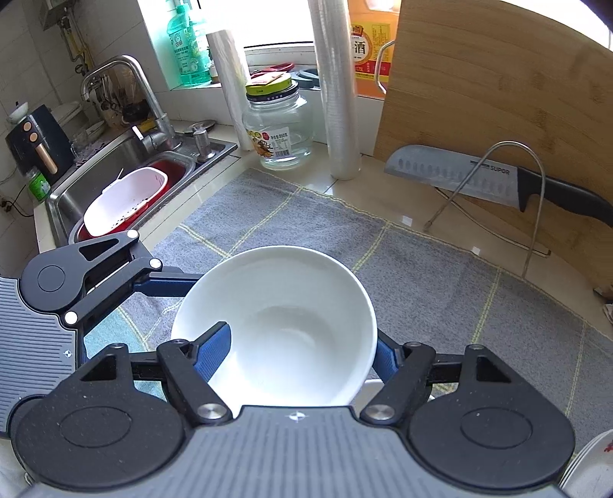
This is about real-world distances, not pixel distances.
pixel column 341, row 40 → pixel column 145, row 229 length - 406 millimeters
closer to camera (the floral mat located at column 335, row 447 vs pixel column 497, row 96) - Not in frame
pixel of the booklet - No booklet visible
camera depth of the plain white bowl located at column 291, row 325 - 153 millimeters
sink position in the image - column 82, row 191
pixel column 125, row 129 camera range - 843 millimeters
